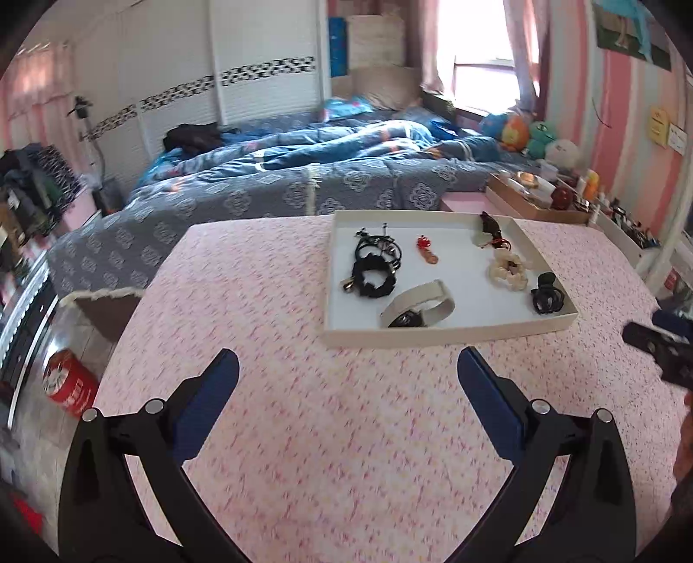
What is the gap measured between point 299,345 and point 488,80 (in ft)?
7.087

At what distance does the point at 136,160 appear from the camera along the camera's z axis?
2.072 metres

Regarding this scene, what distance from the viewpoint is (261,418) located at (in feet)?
0.720

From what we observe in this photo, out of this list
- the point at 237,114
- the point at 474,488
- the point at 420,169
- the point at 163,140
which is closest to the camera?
the point at 474,488

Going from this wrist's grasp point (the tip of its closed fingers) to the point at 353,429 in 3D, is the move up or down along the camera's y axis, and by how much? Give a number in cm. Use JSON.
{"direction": "down", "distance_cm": 10.4}

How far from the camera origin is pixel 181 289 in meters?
0.351

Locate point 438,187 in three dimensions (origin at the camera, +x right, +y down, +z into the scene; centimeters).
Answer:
(27.5, -26.4, 73.8)

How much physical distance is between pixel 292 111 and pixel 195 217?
200.9cm

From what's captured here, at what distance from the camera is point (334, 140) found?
125.0cm

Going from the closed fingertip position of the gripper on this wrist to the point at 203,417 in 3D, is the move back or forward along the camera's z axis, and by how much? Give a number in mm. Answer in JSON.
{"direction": "back", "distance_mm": 57}

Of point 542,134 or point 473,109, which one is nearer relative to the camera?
point 542,134

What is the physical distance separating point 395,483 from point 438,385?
10.8 cm

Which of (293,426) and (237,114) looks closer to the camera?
(293,426)

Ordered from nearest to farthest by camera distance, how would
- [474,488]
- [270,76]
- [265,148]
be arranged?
[474,488] → [265,148] → [270,76]

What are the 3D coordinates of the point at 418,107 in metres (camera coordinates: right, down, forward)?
(0.633, -1.475, 1.943)

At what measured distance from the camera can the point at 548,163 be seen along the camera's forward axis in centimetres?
84.1

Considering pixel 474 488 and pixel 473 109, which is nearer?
pixel 474 488

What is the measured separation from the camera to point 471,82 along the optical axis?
1.578 m

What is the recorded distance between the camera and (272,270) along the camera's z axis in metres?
0.377

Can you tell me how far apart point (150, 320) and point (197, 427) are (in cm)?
33.2

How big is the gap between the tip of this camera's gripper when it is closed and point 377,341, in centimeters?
14.5

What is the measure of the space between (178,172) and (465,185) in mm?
1593

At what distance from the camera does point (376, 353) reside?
0.897 ft

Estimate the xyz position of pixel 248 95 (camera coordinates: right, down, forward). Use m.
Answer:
(-0.917, -1.698, 1.971)

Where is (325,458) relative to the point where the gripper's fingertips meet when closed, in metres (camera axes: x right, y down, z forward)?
(-0.018, 0.123, 0.062)

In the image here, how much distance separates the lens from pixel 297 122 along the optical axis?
2.020 m

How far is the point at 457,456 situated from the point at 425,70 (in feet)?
7.780
